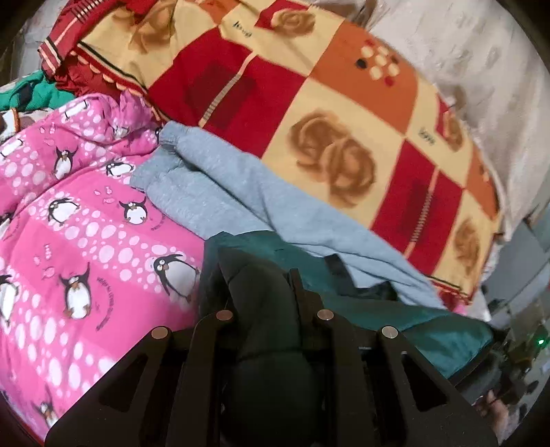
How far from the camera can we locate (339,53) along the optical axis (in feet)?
1.155

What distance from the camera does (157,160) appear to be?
30.1 cm

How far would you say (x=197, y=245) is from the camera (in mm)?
248

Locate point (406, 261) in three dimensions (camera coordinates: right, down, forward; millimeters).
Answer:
(322, 85, 432)

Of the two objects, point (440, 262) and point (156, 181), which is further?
point (440, 262)

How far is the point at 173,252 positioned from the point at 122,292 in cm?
7.8

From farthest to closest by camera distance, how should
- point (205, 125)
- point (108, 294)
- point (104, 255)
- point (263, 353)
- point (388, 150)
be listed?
point (388, 150)
point (205, 125)
point (104, 255)
point (108, 294)
point (263, 353)

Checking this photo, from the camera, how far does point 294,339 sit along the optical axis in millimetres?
70

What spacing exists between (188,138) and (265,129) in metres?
0.151

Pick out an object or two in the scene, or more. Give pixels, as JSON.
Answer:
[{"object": "pink penguin blanket", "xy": [86, 241]}, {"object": "dark green padded jacket", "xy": [423, 327]}]

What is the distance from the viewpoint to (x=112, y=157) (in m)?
0.280

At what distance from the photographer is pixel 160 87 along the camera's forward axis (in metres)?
0.277

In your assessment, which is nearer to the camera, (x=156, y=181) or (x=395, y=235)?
(x=156, y=181)

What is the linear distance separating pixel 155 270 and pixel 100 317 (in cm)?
7.9

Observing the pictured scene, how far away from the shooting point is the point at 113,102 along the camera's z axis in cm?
23.8

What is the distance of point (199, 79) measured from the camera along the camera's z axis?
1.062 ft

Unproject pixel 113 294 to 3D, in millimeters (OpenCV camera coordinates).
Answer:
(-148, 64, 151)

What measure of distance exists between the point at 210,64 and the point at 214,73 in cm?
2.4
